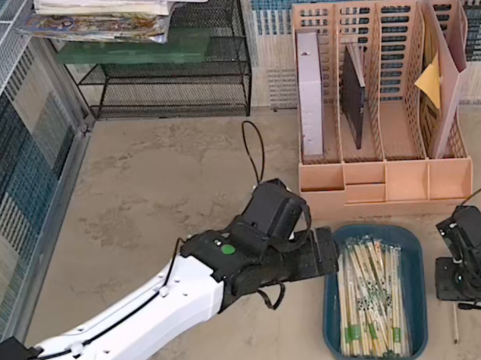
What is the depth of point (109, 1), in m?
0.837
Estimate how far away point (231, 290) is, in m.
0.588
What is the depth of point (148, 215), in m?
1.066
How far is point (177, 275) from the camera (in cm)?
55.6
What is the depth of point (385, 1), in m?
1.071
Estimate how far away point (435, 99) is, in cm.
92.1
